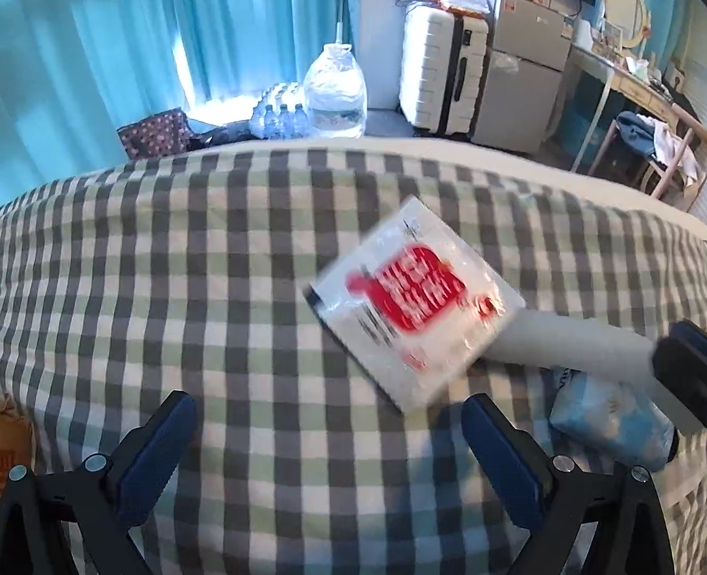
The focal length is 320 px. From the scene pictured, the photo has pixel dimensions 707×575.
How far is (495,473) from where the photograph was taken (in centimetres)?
7.5

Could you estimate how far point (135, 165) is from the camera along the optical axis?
0.447ft

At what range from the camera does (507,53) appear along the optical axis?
0.966 metres

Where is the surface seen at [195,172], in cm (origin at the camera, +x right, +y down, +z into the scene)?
(-7.1, -5.4, 12.8)

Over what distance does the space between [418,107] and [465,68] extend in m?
0.280

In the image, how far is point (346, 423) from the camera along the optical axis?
99mm

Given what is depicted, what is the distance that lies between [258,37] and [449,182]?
5.737 feet

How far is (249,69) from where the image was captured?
139.3 cm

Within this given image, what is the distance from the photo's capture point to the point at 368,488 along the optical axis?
89 millimetres

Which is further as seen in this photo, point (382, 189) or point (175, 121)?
point (175, 121)

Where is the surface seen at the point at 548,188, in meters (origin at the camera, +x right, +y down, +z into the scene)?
(0.103, -0.053, 0.141)

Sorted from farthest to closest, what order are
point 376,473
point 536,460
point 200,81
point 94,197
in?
point 200,81 → point 94,197 → point 376,473 → point 536,460

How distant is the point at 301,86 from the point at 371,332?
146.8 centimetres

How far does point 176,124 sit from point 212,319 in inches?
57.10

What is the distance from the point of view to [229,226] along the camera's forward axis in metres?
0.123

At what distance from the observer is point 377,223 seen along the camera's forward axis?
0.407 ft

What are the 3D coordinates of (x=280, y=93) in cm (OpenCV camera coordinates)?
(-30.2, -85.4, 120.1)

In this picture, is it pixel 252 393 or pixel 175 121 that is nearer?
pixel 252 393

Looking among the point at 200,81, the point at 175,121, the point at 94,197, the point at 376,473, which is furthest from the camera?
the point at 200,81

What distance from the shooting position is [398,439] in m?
0.098

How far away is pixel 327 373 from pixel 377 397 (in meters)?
0.019

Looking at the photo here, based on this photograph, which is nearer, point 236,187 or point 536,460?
point 536,460

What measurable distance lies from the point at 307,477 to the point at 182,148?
4.506 feet
